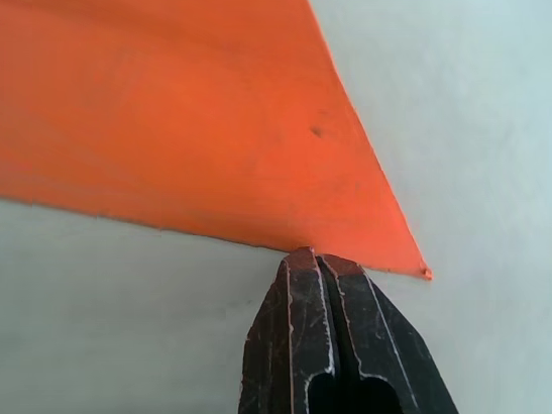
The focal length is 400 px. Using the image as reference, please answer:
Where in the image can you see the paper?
[169, 107]

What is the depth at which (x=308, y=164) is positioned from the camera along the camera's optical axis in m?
0.108

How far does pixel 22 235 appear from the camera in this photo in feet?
0.276

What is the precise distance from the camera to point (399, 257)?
0.108m

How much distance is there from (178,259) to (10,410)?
0.135 feet

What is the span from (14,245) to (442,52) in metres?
0.148

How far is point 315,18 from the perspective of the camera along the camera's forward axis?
12.9cm

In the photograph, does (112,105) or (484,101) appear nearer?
(112,105)

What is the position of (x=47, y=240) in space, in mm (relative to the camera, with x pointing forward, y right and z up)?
(85, -49, -7)

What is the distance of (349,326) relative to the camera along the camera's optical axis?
6.4 cm

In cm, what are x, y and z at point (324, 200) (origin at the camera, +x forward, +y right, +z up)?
(10.6, 1.3, 0.2)

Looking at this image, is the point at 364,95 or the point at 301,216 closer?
the point at 301,216

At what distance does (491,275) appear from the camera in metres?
0.116

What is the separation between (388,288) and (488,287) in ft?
0.115

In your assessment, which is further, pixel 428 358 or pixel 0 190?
pixel 0 190

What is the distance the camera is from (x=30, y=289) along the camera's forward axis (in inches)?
3.26

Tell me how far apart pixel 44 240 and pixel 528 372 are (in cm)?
12.9

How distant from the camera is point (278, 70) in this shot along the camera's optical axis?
0.379 ft
